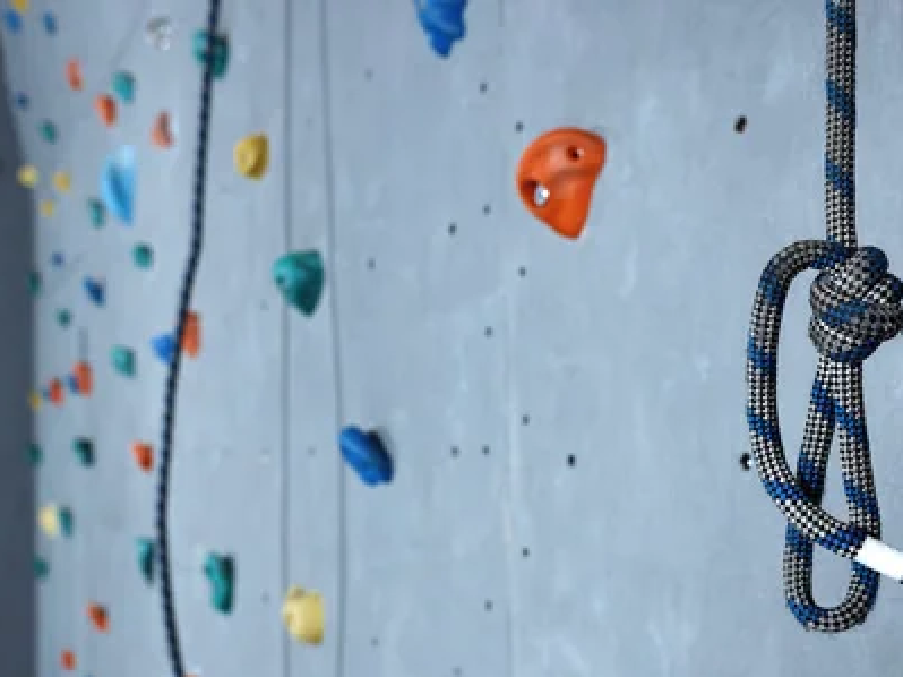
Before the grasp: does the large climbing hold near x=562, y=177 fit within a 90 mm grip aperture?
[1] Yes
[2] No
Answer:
1
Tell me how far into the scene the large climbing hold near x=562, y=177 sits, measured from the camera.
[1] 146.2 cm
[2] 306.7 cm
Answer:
1
